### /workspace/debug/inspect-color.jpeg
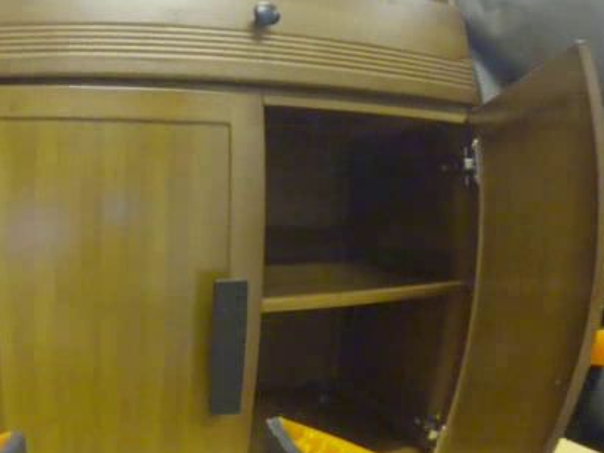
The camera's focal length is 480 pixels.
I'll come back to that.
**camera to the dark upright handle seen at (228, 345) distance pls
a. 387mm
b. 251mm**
a.

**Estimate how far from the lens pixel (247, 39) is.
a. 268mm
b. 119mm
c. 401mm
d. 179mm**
c.

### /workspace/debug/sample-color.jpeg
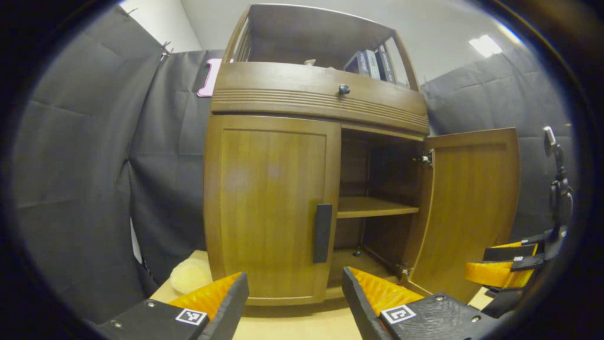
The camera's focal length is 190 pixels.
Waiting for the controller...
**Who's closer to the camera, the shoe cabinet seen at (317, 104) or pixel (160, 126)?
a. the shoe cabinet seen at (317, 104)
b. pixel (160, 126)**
a.

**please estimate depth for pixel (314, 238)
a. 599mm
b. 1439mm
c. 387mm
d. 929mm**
c.

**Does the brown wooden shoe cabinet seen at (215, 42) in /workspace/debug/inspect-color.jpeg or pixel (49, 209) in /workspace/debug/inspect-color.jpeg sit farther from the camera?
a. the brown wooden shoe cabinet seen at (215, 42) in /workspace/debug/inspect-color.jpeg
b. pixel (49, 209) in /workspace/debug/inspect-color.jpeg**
a.

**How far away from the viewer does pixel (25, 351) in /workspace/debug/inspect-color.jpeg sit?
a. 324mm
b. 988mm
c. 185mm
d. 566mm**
a.

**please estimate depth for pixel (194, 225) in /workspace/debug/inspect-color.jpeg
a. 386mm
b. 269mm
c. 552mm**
a.

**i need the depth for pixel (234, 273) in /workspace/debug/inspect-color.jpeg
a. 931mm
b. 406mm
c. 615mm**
b.

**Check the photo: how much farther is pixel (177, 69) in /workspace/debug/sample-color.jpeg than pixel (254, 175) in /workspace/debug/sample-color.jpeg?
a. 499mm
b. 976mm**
a.

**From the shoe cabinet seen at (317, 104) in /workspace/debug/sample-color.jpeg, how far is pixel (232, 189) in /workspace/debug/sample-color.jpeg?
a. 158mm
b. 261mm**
b.

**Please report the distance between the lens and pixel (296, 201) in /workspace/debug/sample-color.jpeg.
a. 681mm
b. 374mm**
b.

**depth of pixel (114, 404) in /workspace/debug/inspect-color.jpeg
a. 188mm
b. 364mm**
b.

